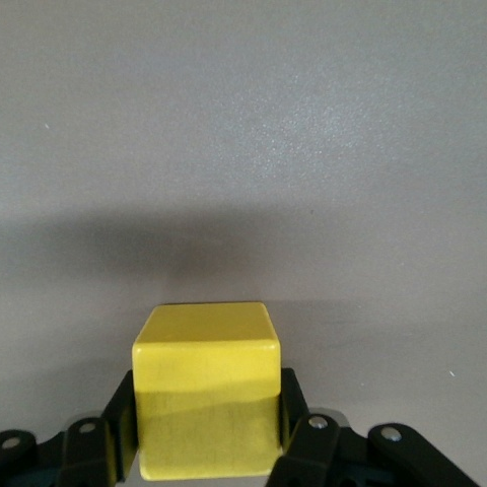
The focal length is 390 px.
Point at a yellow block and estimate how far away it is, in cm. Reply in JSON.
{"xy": [206, 359], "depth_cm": 12.7}
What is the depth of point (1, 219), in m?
0.16
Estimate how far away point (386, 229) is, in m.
0.17
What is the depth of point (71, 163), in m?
0.16
